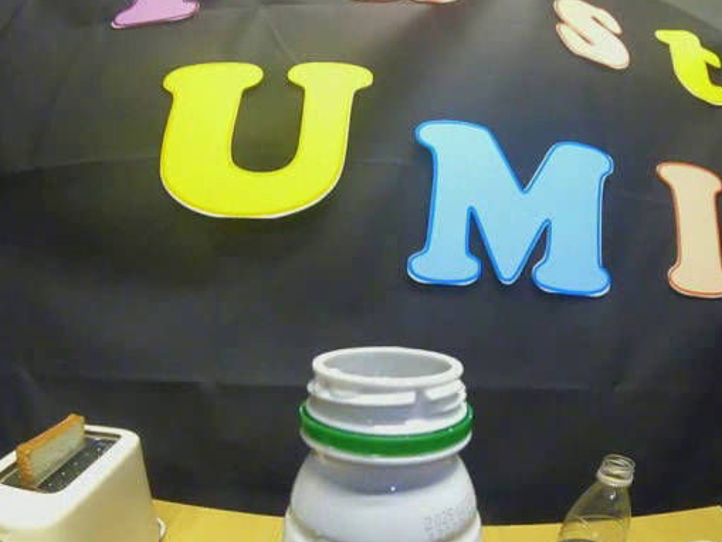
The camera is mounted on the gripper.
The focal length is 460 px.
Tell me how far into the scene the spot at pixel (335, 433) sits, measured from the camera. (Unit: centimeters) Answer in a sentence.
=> It's 9.0 cm away.
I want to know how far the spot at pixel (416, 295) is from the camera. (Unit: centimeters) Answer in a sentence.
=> The depth is 66.9 cm.
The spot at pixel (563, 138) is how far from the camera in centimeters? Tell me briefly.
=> Roughly 71.3 cm.
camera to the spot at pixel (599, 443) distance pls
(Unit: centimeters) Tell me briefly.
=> Estimated at 66.3 cm.
